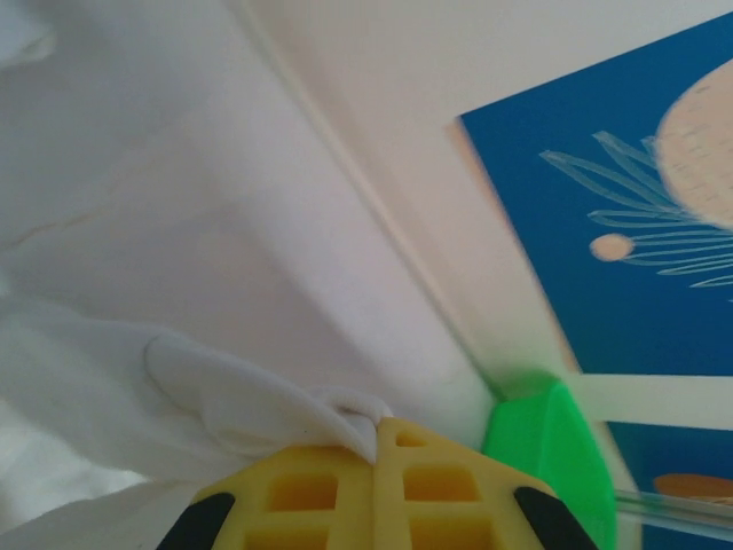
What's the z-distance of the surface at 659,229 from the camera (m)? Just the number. 0.420
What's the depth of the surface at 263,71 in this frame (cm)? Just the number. 40.8
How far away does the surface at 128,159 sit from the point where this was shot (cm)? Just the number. 30.4
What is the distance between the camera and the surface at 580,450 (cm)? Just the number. 74.0
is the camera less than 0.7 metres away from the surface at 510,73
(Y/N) Y.
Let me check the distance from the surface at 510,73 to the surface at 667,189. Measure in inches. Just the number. 6.8
